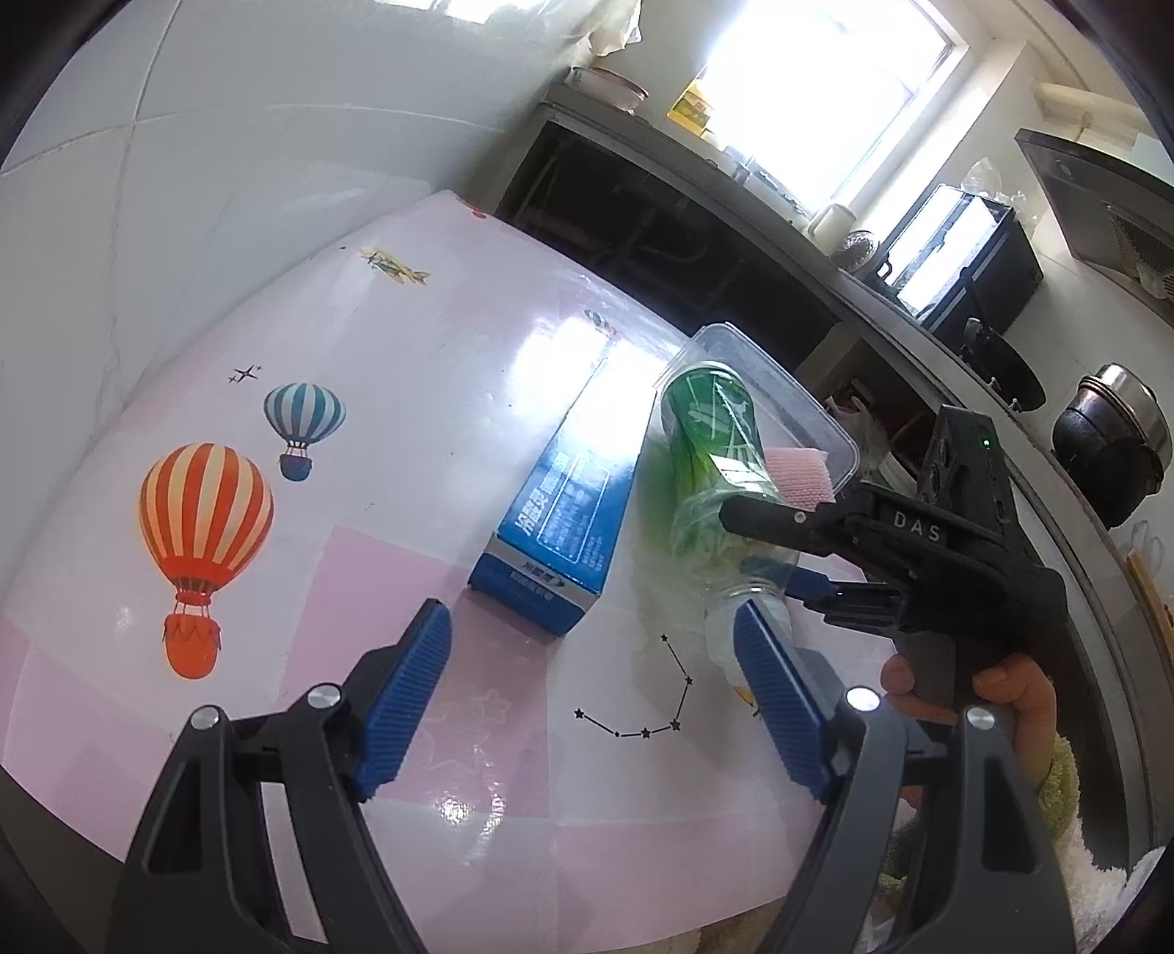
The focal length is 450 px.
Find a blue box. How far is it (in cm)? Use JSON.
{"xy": [544, 564], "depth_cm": 16.1}
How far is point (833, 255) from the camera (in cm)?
139.1
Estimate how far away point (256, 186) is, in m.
0.167
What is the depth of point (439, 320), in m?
0.297
